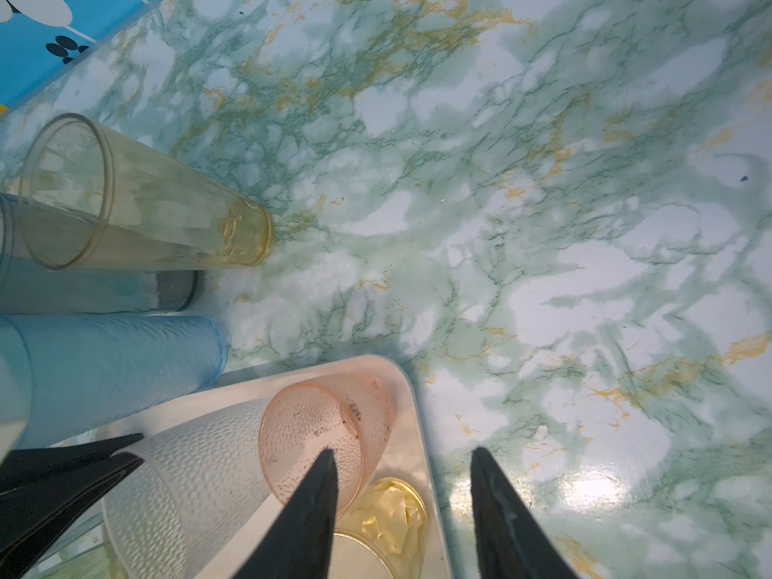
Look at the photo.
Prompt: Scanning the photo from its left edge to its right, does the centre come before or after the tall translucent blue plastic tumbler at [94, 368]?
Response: after

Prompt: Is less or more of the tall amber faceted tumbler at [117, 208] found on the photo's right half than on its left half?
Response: less

